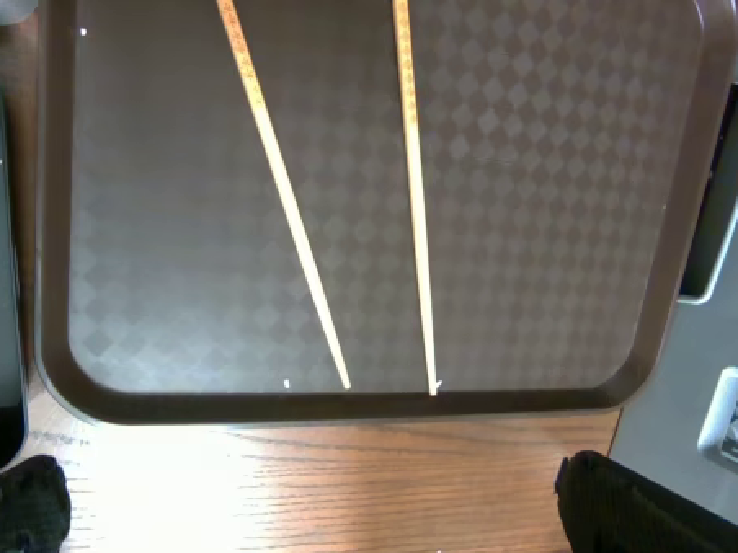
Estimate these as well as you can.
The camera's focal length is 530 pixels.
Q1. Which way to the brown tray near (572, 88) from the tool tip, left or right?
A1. I'm going with right.

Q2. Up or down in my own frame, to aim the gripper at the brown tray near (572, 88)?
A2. Shift up.

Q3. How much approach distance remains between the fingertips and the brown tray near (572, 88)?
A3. The brown tray near (572, 88): 28.1 cm.

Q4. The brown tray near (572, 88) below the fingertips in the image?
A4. No.

